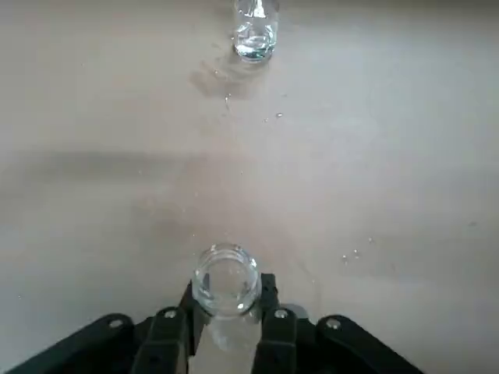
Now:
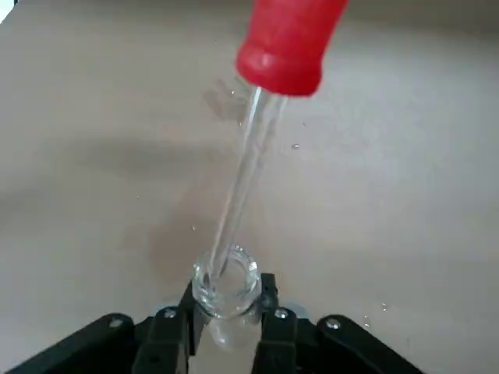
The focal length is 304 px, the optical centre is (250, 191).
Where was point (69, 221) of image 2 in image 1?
[76, 200]
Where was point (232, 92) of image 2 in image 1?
[216, 71]
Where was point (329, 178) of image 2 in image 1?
[312, 141]
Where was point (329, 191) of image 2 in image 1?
[313, 152]
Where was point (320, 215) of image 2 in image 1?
[307, 174]
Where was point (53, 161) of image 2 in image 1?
[51, 147]
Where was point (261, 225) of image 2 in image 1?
[256, 187]
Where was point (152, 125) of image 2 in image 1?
[143, 107]
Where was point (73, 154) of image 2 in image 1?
[70, 139]
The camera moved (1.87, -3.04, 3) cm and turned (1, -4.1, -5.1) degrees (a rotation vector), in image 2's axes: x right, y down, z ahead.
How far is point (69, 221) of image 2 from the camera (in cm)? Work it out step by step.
In image 1: (76, 200)
Lens distortion: small
Corrected for the turn = (76, 200) rotated by (-1, 4.1, 5.1) degrees = (103, 191)
Shift in x = 103 - 69 = 34 px
Pixels from centre = 103 - 250 = -147 px
Depth = (focal length · move right - pixels from centre · move ahead) / shift = (304 · 1.87 - (-147) · 3) / 34 = (568.48 - (-441)) / 34 = 1009.48 / 34 = 29.7 cm
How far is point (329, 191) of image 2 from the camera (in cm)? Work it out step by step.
In image 1: (313, 152)
Lens distortion: small
Corrected for the turn = (313, 152) rotated by (-1, 4.1, 5.1) degrees = (339, 164)
Shift in y = 164 - 191 = -27 px
Pixels from centre = 164 - 191 = -27 px
Depth = (focal length · move down - pixels from centre · move ahead) / shift = (304 · (-3.04) - (-27) · 3) / (-27) = (-924.16 - (-81)) / (-27) = -843.16 / (-27) = 31.2 cm
